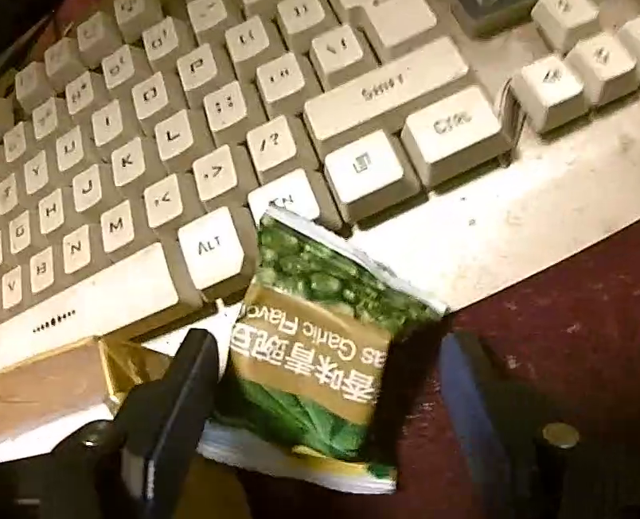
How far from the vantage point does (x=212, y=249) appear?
0.435 feet

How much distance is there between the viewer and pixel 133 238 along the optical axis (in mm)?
142

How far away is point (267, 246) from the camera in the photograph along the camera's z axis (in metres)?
0.118

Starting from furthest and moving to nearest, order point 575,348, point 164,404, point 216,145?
point 216,145, point 575,348, point 164,404

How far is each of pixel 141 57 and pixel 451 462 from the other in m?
0.161

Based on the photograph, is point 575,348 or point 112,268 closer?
point 575,348

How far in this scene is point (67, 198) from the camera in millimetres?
155

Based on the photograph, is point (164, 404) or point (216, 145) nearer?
point (164, 404)

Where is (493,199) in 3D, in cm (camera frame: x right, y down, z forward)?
(4.7, -1.6, 12.8)

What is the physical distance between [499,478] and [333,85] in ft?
0.357

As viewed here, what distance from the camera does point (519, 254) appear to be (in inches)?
4.88

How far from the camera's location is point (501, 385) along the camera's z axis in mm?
94

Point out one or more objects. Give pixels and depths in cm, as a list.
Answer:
- keyboard [253,108]: 13.9 cm
- gold-edged box [14,402]: 13.9 cm
- green garlic-flavour pea packet [325,362]: 10.9 cm

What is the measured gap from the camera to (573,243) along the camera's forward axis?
120 millimetres

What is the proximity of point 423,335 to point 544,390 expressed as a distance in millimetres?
36

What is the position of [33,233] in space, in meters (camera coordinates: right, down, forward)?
(-0.105, -0.008, 0.158)

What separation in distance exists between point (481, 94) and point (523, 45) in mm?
30

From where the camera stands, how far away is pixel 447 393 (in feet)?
0.358
